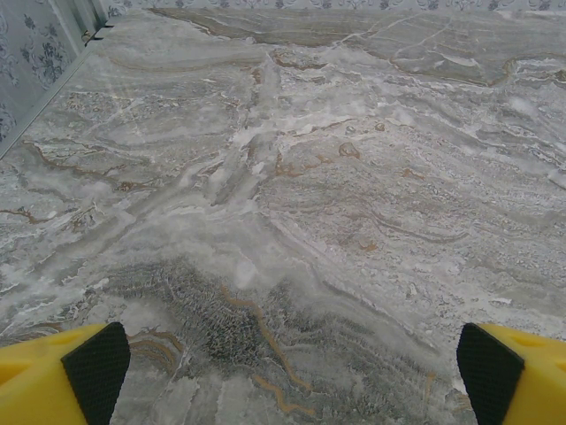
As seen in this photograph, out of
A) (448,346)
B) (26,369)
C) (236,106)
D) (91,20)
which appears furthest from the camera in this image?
(91,20)

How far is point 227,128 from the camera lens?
0.250m

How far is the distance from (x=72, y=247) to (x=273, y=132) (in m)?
0.144

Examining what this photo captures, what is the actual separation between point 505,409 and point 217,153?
204 mm

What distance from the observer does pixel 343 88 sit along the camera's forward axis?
0.275m

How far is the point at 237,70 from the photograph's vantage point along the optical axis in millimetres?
297

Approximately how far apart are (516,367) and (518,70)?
30.1 cm

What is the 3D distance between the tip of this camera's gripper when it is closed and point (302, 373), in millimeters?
64

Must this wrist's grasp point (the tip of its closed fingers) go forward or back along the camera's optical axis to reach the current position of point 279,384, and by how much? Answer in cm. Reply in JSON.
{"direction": "forward", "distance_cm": 5.2}

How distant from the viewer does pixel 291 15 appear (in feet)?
1.187

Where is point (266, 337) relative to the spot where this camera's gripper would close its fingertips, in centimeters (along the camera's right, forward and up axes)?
(-1.1, 6.4, -2.2)

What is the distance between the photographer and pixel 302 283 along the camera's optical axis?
0.570 ft

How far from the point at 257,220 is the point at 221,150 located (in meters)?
0.065

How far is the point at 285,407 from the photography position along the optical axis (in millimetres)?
140

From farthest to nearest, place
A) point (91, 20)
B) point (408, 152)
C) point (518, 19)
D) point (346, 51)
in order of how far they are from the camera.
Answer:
point (91, 20) → point (518, 19) → point (346, 51) → point (408, 152)

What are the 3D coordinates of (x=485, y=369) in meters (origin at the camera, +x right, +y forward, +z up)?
(0.047, 0.081, -0.037)

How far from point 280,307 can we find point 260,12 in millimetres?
330

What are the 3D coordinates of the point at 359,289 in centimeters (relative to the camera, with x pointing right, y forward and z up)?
(3.5, 17.1, -3.7)

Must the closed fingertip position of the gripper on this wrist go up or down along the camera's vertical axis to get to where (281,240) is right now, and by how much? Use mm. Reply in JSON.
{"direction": "up", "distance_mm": 20}

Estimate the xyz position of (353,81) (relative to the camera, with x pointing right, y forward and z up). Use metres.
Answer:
(0.054, 0.281, 0.106)

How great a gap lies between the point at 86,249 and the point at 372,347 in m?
0.158

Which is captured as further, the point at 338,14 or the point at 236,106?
the point at 338,14

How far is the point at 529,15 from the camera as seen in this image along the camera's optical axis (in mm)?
347

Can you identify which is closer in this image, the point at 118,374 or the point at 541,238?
the point at 118,374

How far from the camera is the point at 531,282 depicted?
16.9 centimetres

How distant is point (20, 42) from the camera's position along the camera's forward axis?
1.075 ft

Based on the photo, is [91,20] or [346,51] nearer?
[346,51]
